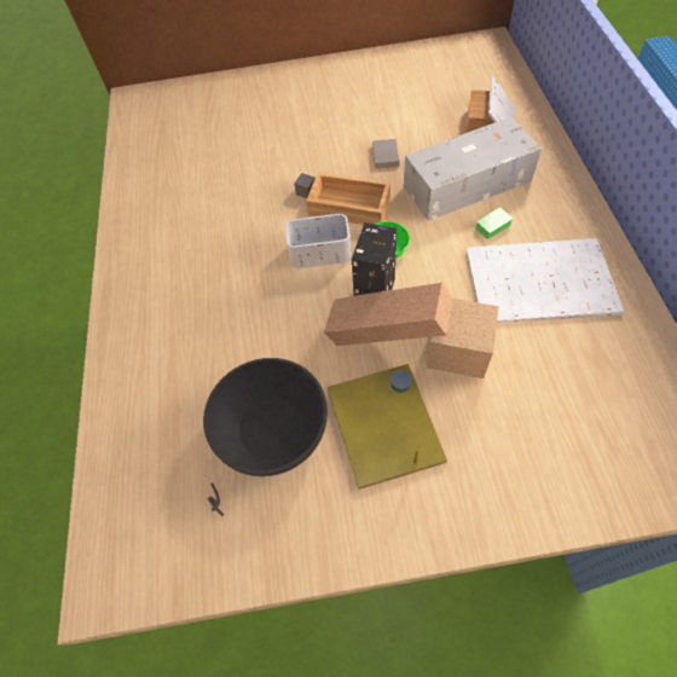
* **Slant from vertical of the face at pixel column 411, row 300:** 61 deg
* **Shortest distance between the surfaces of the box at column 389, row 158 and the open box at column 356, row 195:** 7.2 cm
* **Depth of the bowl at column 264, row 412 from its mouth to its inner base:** 5.9 cm
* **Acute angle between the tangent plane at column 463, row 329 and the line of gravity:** 90 deg
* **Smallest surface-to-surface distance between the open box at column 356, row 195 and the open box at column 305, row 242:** 3.5 cm
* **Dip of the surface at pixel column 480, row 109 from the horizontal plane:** 0 deg
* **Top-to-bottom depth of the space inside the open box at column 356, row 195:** 3.2 cm
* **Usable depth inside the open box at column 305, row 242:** 5.7 cm
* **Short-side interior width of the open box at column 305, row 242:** 5.9 cm
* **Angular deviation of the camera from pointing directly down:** 31 deg
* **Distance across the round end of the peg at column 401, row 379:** 3.2 cm
